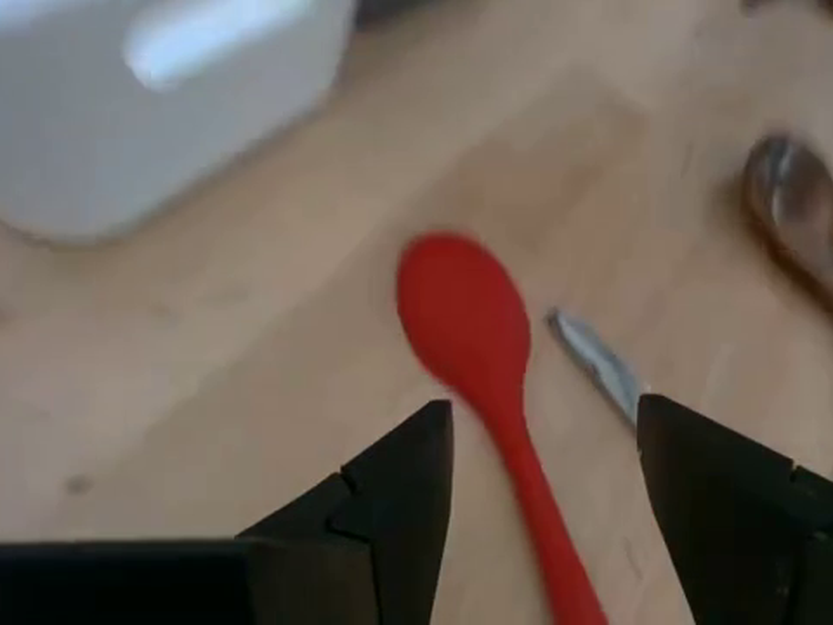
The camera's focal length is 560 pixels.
If the pale-handled knife at x=606, y=367 were mistakenly moved to exactly where the red spoon at x=462, y=313 is, would it shift to the left or right?
(1) left
(2) right
1

Counting sideways only, which of the pale-handled knife at x=606, y=367 or the red spoon at x=462, y=313 sits farther from the right side of the frame?
(1) the red spoon
(2) the pale-handled knife
1

